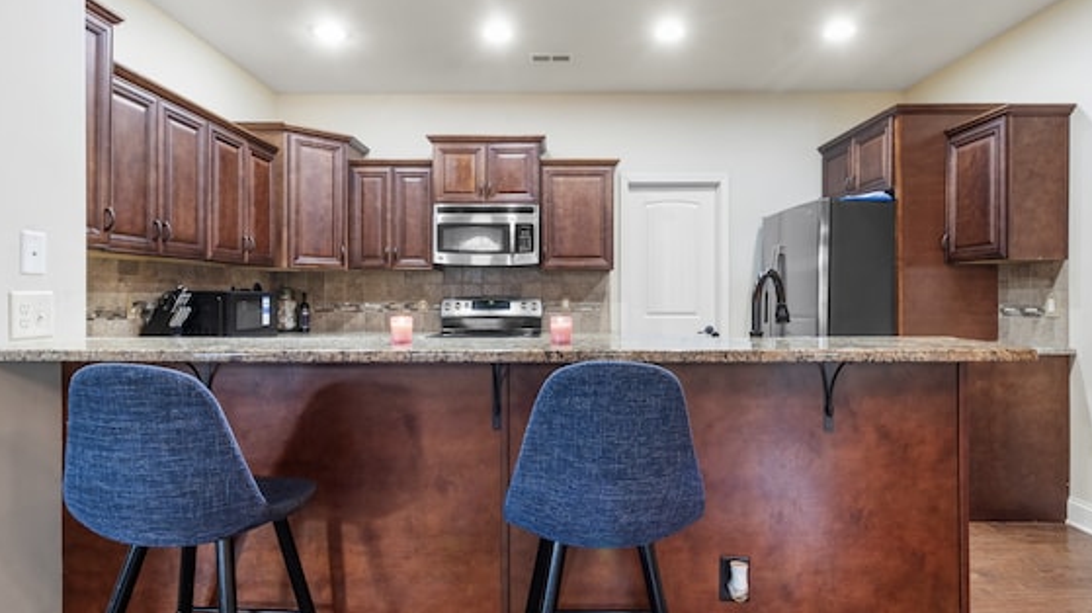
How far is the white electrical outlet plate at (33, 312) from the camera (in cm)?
160.1
